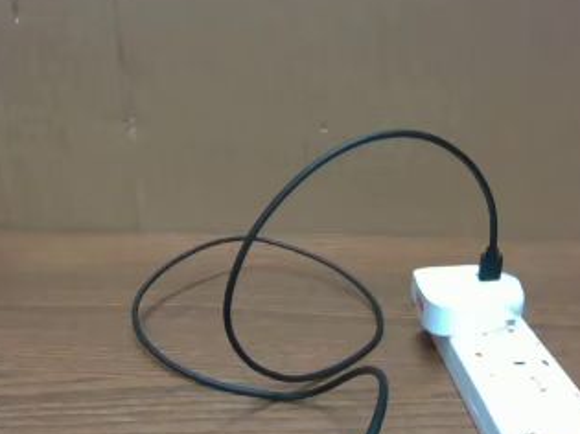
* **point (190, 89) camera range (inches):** 22.8
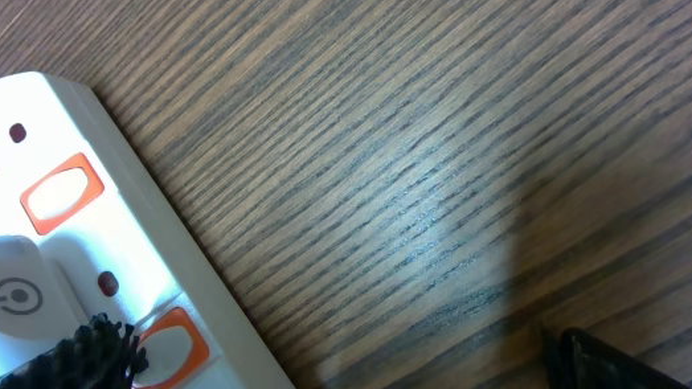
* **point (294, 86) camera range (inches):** 4.9
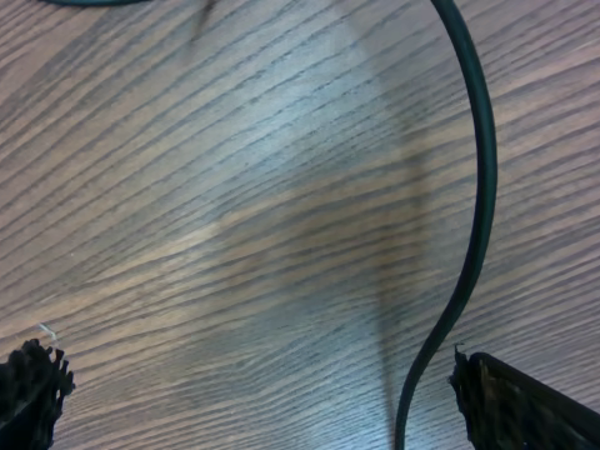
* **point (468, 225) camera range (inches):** 7.7
